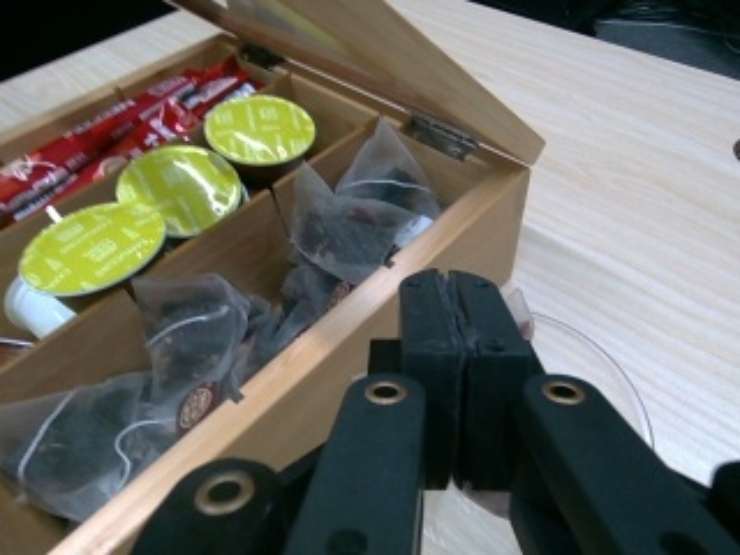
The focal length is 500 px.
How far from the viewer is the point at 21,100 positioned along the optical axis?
1.449 feet

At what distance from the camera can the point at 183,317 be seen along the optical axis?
0.646 ft

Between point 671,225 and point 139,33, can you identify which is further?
point 139,33

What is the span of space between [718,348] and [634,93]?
23.0cm

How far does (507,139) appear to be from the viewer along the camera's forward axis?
188 millimetres

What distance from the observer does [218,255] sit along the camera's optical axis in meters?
0.215

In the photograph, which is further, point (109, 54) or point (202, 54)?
point (109, 54)

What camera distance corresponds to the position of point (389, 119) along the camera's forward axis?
0.244 m

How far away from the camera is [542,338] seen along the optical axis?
0.806 feet

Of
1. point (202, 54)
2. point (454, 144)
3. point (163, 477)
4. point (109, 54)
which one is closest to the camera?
point (163, 477)

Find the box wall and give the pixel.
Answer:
(292, 391)

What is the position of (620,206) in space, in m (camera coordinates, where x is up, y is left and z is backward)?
(0.043, -0.154, -0.299)

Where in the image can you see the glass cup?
(604, 371)

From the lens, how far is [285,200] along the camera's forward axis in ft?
0.743

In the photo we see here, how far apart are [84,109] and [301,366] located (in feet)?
0.704

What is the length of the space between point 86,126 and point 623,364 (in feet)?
0.937

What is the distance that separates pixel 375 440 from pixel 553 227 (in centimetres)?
26.2

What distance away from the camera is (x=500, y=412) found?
0.252 feet

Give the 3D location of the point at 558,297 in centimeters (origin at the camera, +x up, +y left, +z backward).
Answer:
(-1.0, -10.0, -26.1)
